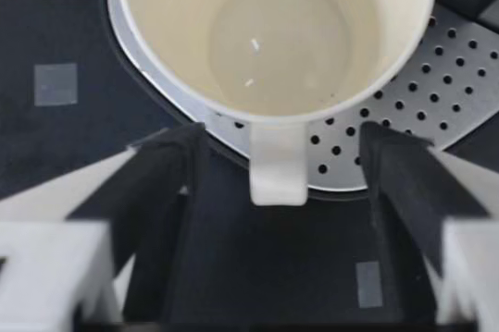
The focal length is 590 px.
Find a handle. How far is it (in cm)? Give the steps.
Position in the image: (279, 172)
Endpoints: (249, 164), (306, 163)
Size in pixels = sqrt((306 - 249)^2 + (164 - 163)^2) = 57 px
Actual size: about 1.5 cm
Depth = focal length * actual size / size in pixels = 590 * 1.5 / 57 = 15.5 cm
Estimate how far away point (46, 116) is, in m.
0.26
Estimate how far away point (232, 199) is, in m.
0.26
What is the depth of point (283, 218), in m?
0.26
